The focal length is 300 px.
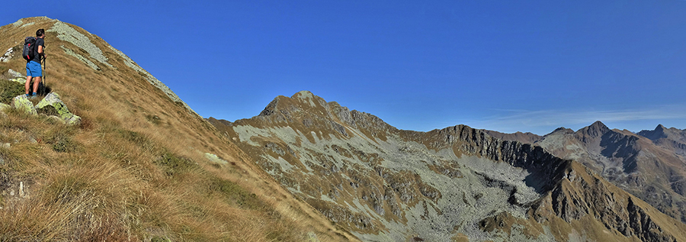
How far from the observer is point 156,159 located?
11.6m

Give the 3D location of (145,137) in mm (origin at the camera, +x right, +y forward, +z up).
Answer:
(-9087, 13680, -773)

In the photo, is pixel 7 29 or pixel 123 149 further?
pixel 7 29

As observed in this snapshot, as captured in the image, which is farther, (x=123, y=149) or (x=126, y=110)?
(x=126, y=110)

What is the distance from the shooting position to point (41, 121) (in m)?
10.1

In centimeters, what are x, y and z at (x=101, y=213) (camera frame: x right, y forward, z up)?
(-459, 564, -176)

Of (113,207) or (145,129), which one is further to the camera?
(145,129)

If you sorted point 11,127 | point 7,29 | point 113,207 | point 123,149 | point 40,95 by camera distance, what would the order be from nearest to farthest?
point 113,207, point 11,127, point 123,149, point 40,95, point 7,29

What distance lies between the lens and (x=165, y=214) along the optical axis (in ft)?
23.3

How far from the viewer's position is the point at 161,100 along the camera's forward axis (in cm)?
3444

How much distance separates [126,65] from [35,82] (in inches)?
1424

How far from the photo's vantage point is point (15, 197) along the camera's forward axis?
20.1ft

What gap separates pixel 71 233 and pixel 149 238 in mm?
1283

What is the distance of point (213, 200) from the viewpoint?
33.1ft

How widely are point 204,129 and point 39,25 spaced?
1090 inches

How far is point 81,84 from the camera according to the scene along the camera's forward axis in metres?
20.4

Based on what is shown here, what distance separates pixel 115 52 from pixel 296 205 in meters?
46.5

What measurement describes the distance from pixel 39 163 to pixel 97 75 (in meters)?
26.3

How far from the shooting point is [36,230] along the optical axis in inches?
190

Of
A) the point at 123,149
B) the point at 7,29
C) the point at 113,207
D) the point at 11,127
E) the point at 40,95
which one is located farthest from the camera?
the point at 7,29

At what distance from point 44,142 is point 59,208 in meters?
5.15

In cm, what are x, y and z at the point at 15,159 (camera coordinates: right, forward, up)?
(-765, 693, -91)

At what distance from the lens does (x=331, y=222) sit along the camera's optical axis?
21547 mm
